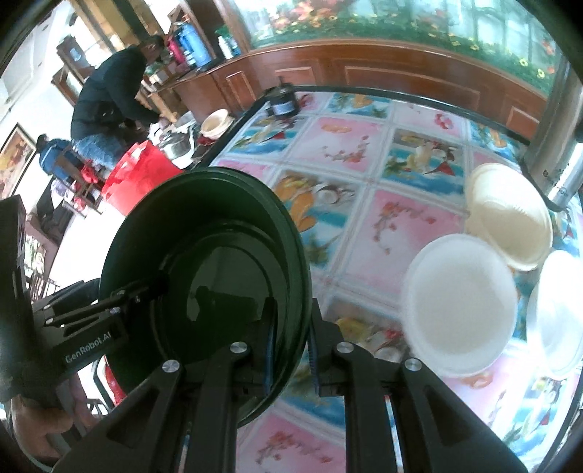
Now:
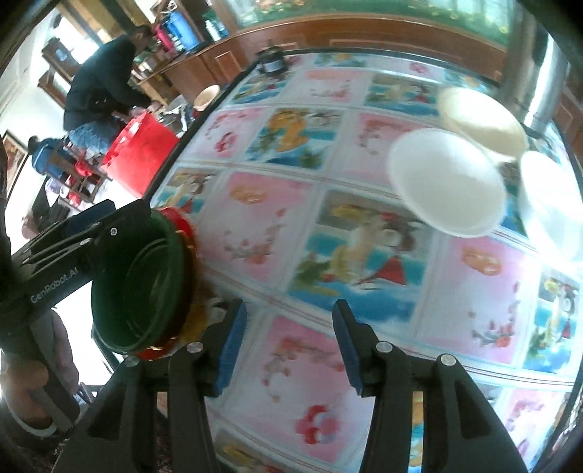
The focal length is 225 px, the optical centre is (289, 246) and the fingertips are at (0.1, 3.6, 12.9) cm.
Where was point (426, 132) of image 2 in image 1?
[451, 241]
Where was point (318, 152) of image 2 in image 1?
[325, 243]
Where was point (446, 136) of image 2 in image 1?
[472, 248]
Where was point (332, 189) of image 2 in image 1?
[337, 297]
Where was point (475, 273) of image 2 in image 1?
[466, 388]
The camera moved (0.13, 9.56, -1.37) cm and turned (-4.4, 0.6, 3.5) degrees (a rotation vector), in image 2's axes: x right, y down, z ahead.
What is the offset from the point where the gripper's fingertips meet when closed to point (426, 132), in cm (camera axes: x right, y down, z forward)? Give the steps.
Same point in image 1: (451, 241)
Lens distortion: too large to triangulate
Depth by eye ~ 18.5 cm
Right of the camera ~ 14.6 cm
Down from the camera ~ -12.2 cm
Offset = (right, down, depth) - fingertips = (14.6, -12.2, 18.5) - (0.1, 3.6, 12.9) = (14.5, -15.8, 5.6) cm
Between the fingers? no
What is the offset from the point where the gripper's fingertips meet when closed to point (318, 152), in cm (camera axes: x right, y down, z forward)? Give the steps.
Same point in image 1: (325, 243)
Lens distortion: too large to triangulate
Depth by eye ~ 27.0 cm
Right of the camera ~ 3.7 cm
Down from the camera ~ -12.1 cm
Offset = (right, down, depth) - fingertips = (3.7, -12.1, 27.0) - (0.1, 3.6, 12.9) = (3.6, -15.7, 14.1) cm
Between the fingers? no
